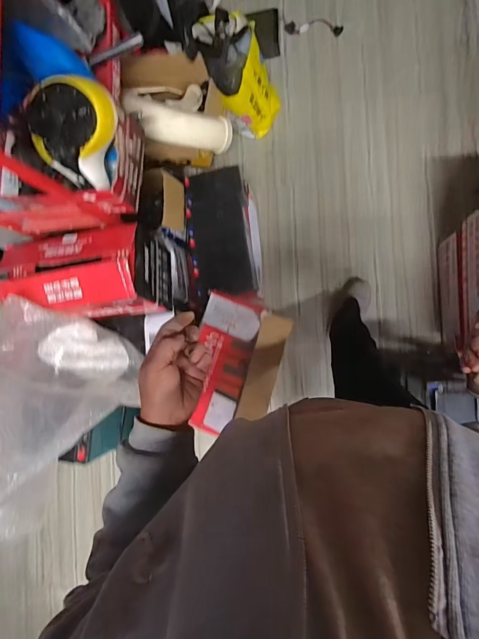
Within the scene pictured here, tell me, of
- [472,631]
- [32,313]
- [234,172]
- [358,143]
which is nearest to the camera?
[472,631]

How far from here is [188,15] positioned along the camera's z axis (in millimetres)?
1307

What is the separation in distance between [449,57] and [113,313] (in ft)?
4.829

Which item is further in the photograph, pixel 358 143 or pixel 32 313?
pixel 358 143

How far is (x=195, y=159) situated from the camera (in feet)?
4.022

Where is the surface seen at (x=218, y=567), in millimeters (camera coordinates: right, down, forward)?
(-13, 154, 225)

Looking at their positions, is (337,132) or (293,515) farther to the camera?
(337,132)

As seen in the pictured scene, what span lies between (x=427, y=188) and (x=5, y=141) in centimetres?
130.3

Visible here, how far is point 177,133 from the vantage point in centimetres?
111.1

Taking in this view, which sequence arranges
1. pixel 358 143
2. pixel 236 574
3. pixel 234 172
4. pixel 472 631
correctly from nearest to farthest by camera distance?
pixel 472 631, pixel 236 574, pixel 234 172, pixel 358 143

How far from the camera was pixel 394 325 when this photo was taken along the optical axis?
1290 millimetres

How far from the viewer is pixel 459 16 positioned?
1.314m

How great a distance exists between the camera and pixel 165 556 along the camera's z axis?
25.8 centimetres

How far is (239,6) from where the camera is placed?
1.445 metres

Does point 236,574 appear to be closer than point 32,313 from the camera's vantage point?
Yes

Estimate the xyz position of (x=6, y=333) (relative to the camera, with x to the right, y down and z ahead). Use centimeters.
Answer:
(-55.3, 3.3, 86.3)

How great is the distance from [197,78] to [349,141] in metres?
0.592

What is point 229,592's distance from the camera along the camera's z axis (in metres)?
0.209

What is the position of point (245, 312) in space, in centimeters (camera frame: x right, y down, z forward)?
(1.6, -2.1, 102.0)

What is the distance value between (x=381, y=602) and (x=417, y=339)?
1.214 meters

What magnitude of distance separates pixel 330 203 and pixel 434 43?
69.0 cm

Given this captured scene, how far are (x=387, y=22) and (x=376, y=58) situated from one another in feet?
0.480

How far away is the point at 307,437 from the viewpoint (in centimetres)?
29.6
